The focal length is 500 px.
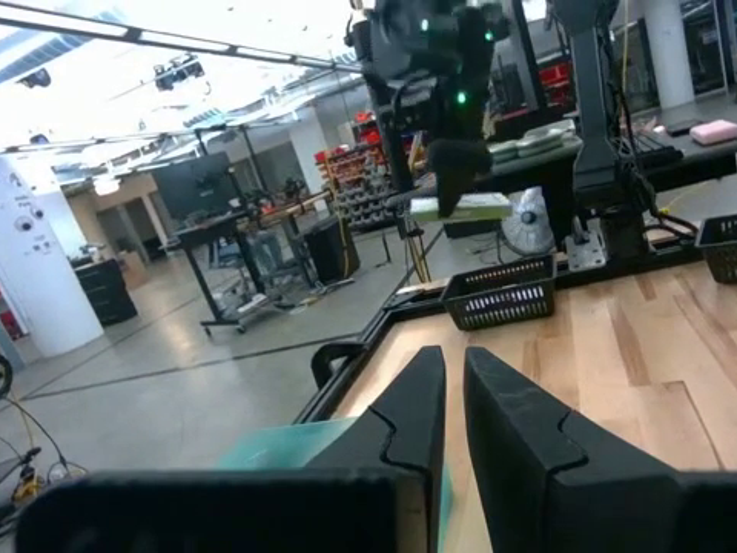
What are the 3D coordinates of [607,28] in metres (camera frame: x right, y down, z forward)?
(0.316, -0.328, 0.631)

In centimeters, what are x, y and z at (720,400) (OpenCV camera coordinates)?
(27.4, 9.6, 36.1)

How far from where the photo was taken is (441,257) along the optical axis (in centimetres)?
372.7

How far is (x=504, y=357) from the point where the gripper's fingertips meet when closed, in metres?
0.469

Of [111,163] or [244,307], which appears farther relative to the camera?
[111,163]

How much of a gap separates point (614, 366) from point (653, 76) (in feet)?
15.146

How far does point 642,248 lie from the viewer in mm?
644

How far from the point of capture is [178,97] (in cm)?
505.8

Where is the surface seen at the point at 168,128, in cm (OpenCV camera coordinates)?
(-199.4, -148.5, 515.3)

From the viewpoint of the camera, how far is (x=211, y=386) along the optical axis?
3.225 metres

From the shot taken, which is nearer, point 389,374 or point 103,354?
point 389,374

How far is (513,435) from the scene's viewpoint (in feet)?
0.221

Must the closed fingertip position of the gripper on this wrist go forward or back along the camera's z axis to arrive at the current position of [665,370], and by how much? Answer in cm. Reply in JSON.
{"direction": "forward", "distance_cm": 31.3}

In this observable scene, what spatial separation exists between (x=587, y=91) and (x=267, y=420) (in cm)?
228.4

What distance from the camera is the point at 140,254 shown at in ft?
18.478

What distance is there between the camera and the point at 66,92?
15.984ft

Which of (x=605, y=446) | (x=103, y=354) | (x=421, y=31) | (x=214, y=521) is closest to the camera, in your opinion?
(x=214, y=521)

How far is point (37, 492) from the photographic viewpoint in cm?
255.6

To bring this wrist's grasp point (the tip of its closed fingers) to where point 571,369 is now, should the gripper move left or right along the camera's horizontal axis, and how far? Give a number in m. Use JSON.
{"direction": "right", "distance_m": 0.184}

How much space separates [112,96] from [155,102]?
0.376 m

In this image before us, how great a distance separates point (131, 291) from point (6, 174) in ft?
5.296

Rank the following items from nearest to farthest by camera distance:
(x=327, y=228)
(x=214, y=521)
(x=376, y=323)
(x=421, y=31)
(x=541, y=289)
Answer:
(x=214, y=521) → (x=421, y=31) → (x=541, y=289) → (x=376, y=323) → (x=327, y=228)

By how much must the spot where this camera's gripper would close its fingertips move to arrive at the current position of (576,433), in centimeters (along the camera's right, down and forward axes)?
(0.9, 0.1, -4.4)

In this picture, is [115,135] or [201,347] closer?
[201,347]

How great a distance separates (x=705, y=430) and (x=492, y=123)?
1.061 meters

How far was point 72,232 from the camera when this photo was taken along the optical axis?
5215 mm

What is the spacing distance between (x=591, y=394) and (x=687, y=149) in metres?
0.806
